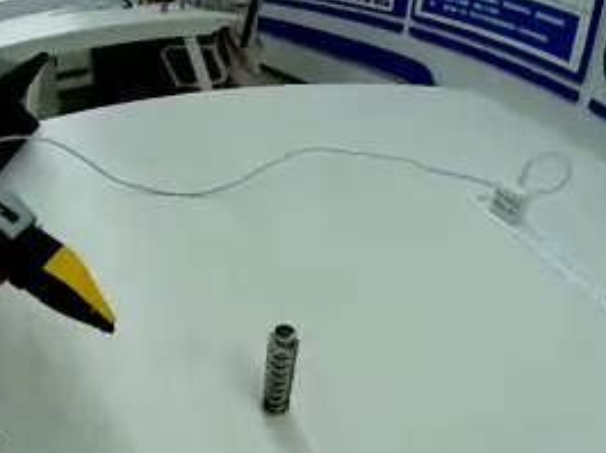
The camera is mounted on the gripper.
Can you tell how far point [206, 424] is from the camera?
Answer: 9.6 inches
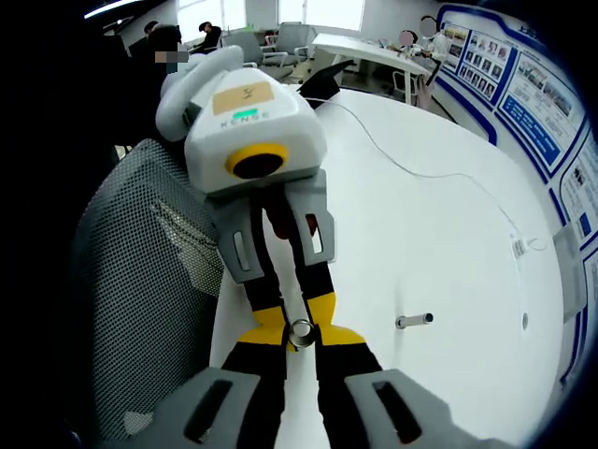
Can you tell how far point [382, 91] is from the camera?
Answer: 71.1 inches
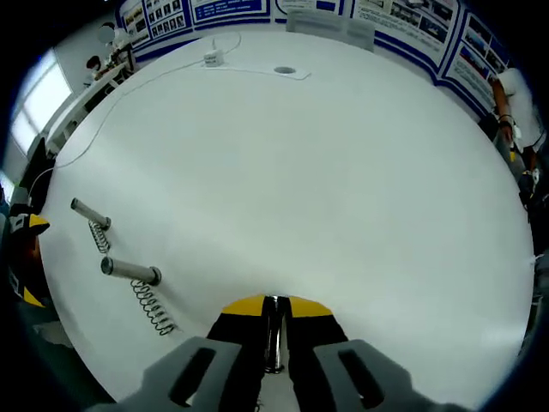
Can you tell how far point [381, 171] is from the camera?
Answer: 6.7 inches
